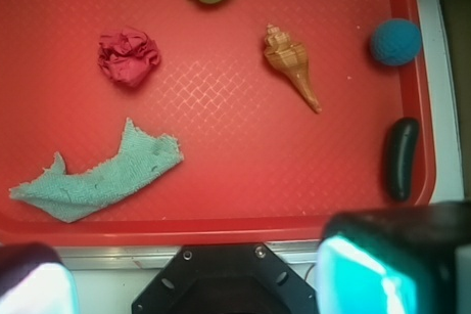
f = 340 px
Q1. If a plate must go to the left of both the shell located at (287,56) and the ball located at (395,42) in the image, which one must it go beside, the ball located at (395,42) or the shell located at (287,56)?
A1. the shell

Q2. If the shell located at (287,56) and the ball located at (395,42) were swept leftward together in the camera's view, which of the ball located at (395,42) or the shell located at (287,56) would be at the back, liable to be bumped from behind?
A2. the ball

